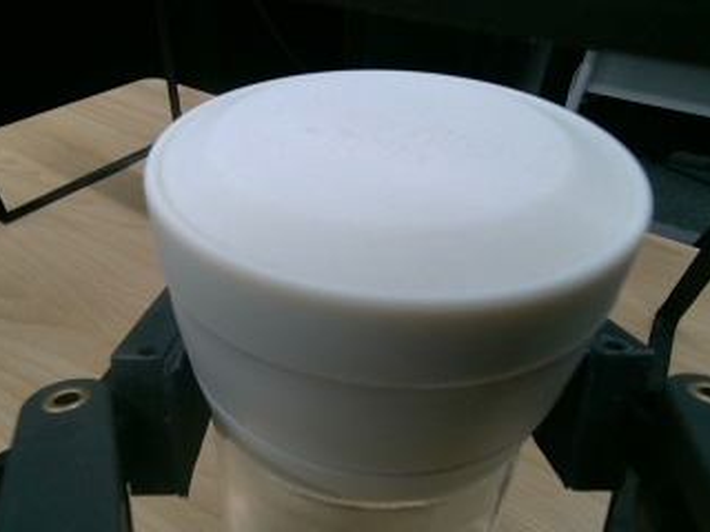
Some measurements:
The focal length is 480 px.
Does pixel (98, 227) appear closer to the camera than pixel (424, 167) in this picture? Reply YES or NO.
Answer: NO
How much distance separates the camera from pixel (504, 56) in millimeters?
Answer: Close to 1911 millimetres.
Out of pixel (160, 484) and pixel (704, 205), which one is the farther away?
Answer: Pixel (704, 205) is more distant.
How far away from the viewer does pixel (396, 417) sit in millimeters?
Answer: It's about 55 millimetres away.
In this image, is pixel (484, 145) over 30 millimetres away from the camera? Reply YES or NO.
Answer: YES
